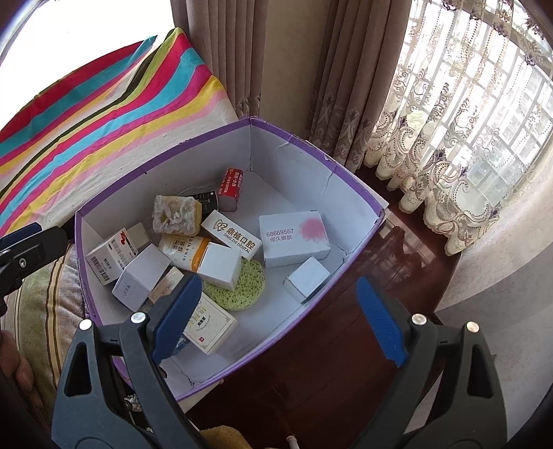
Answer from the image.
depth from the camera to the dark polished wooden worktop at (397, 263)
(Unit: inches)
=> 32.7 inches
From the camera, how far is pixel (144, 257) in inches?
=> 8.0 inches
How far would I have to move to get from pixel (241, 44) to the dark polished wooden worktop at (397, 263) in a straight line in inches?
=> 40.6 inches
